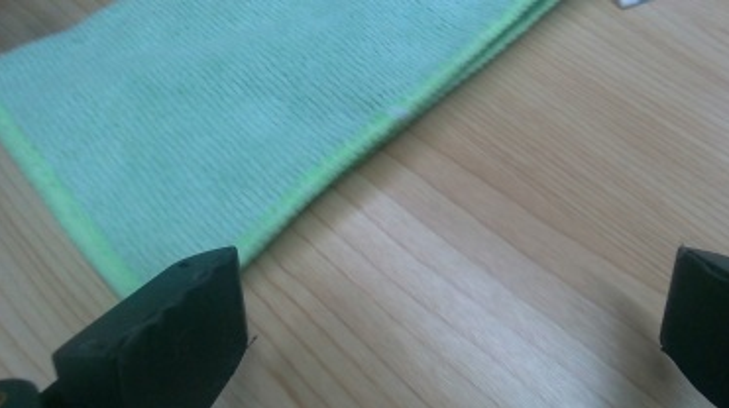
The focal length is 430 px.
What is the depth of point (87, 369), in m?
0.052
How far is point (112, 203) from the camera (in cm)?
12.1
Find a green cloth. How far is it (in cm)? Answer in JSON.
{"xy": [193, 110], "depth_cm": 13.0}
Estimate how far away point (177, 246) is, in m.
0.113
